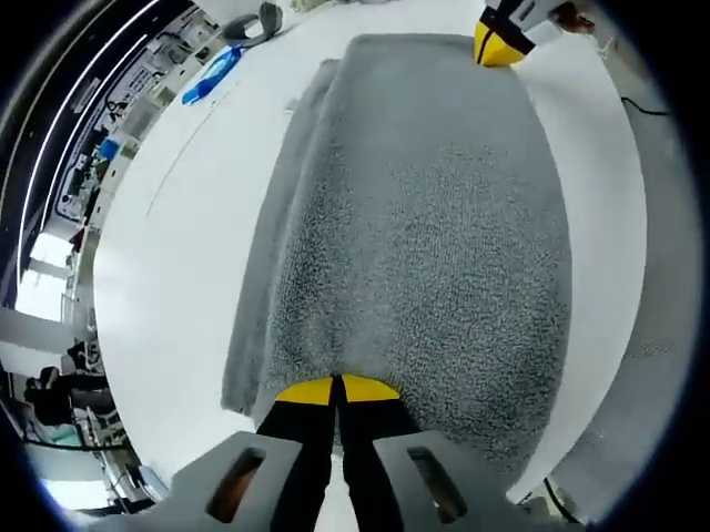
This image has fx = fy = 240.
Which is nearest the camera out of the point at (478, 193) and the point at (291, 222)? -> The point at (478, 193), by the look of it.
From where this photo was taken, how far away is the point at (371, 119)? -> I'd estimate 134 millimetres.
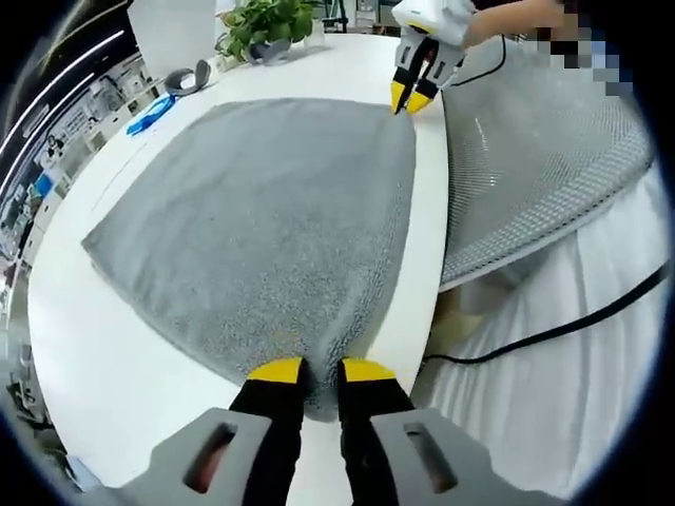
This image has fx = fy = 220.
Which is nearest the camera out of the point at (320, 185) and the point at (441, 233)? -> The point at (441, 233), by the look of it.
From where this photo was taken, how far away is the point at (447, 409)? -> I'd estimate 148 millimetres.
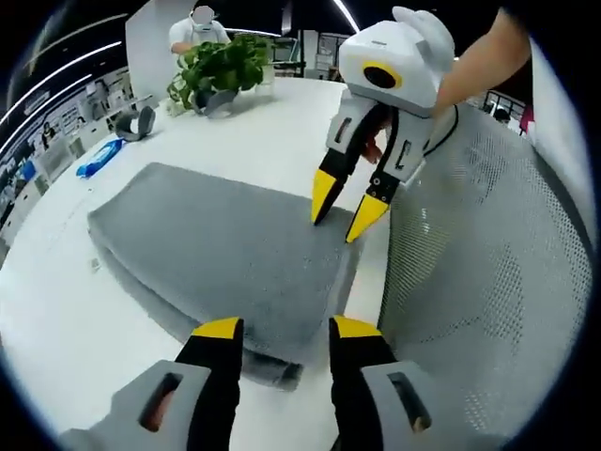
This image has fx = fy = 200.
Which is nearest the camera out of the point at (156, 84) and the point at (436, 342)? -> The point at (436, 342), by the look of it.
From where this photo was taken, how far away is the point at (237, 139)? -> I'd estimate 375 millimetres.
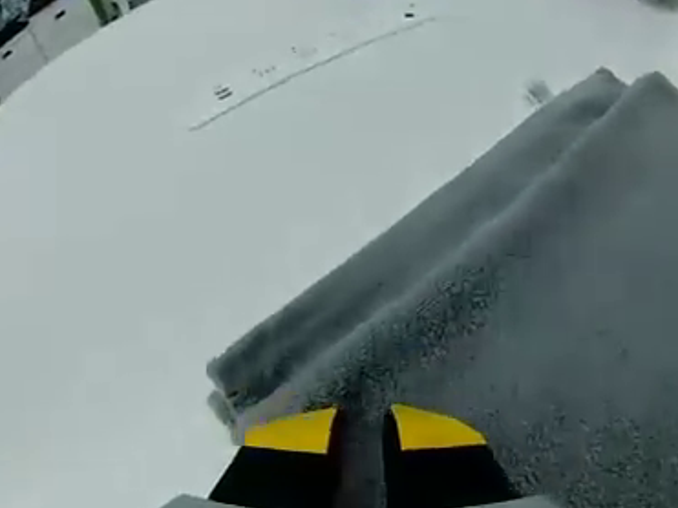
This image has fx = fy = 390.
Which is nearest the camera out of the point at (635, 165) and the point at (88, 92)? -> The point at (635, 165), by the look of it.
From where this photo was taken, how far away is the point at (633, 161)? -> I'd estimate 173 millimetres.
